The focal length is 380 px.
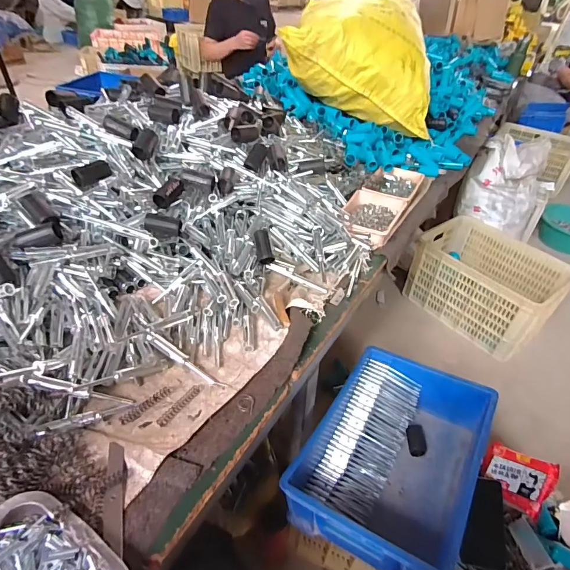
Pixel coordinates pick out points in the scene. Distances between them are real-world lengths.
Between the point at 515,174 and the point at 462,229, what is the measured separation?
1.070ft

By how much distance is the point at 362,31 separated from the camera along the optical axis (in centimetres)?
123.0

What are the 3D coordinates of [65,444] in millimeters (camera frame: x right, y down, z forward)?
(-283, 210, 495)

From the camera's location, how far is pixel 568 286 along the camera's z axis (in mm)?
1570

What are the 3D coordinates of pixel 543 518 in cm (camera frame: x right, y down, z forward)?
(51.0, 46.0, 67.5)

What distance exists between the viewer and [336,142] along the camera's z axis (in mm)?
1289

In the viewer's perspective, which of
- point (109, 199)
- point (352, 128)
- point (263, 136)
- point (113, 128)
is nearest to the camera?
point (109, 199)

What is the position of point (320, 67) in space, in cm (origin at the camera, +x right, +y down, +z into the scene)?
(12.2, -68.3, 128.4)

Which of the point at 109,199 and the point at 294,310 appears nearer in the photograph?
the point at 294,310

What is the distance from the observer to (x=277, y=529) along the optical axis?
86.8cm

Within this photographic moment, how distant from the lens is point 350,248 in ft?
2.90

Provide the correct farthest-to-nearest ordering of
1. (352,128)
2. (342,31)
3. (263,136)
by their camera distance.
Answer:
1. (352,128)
2. (342,31)
3. (263,136)

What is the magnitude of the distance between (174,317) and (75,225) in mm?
270

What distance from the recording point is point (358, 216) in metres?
1.05

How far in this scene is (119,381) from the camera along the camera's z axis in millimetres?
566

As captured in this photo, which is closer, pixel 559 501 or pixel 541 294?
pixel 559 501

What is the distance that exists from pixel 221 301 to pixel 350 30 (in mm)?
1001

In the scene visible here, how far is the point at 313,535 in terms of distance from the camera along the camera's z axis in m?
0.69

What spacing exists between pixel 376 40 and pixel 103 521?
1398mm

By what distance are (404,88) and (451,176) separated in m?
0.33

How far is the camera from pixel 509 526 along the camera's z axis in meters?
0.68

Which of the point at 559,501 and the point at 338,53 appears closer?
the point at 559,501

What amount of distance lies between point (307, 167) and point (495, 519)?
0.89 metres
